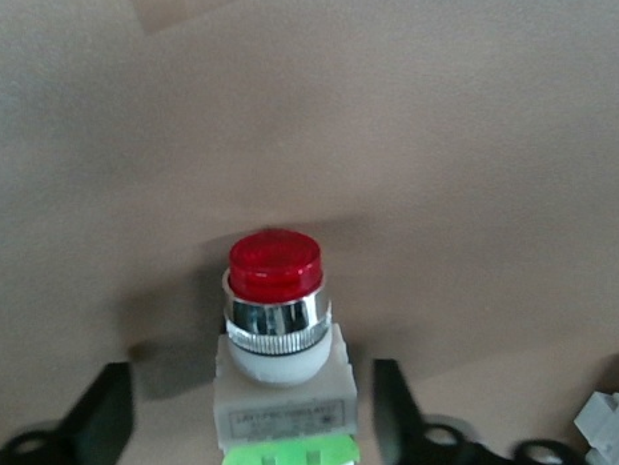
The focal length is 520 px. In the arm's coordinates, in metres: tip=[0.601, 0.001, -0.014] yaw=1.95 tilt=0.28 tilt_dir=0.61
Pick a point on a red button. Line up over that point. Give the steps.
Red button: pixel (276, 375)
Where the gripper would land: (254, 380)
Error right in the picture: about 0.006 m
Error up in the picture: about 0.023 m
Picture right, in the arm's axes = (cos(yaw), sin(yaw)) = (cos(1.95), sin(1.95)) = (-0.370, 0.929)
Picture up, in the arm's axes = (-sin(yaw), cos(yaw)) = (-0.929, -0.370)
Move = error right * picture right + error up * picture up = 0.006 * (-0.370, 0.929) + 0.023 * (-0.929, -0.370) = (-0.024, -0.003) m
Target = tip + move = (0.601, 0.001) + (-0.024, -0.003) = (0.577, -0.002) m
Distance to move = sqrt((-0.024)^2 + (-0.003)^2) = 0.024 m
Lined up before moving (within 0.02 m)? 0.024 >= 0.02, so no
